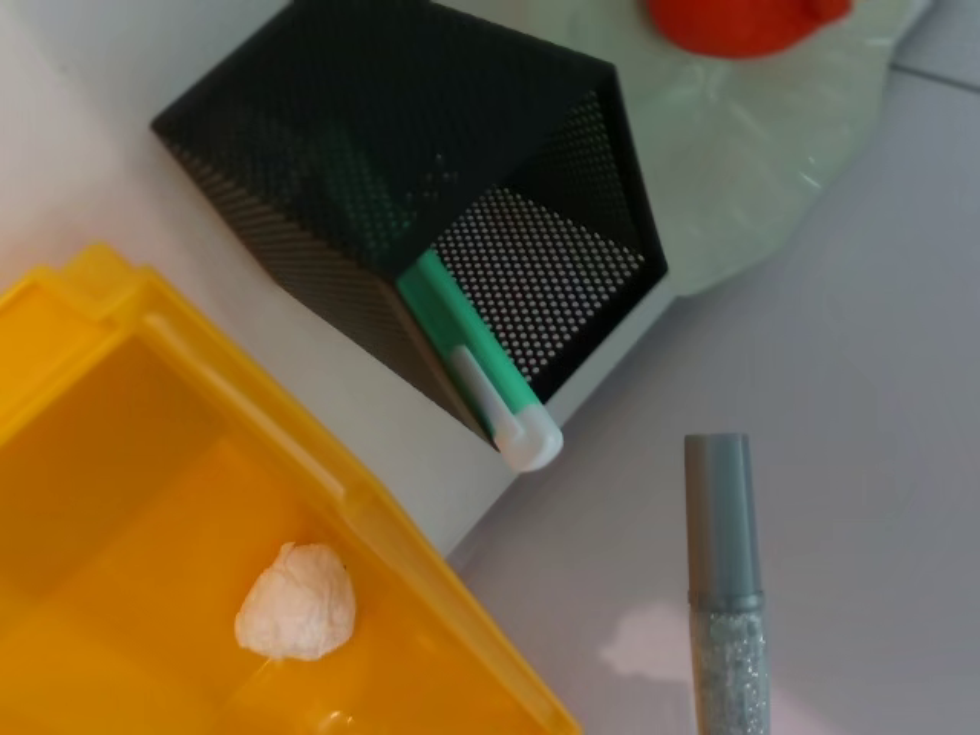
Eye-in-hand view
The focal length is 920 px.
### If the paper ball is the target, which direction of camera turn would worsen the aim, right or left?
right

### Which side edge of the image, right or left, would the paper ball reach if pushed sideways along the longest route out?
right

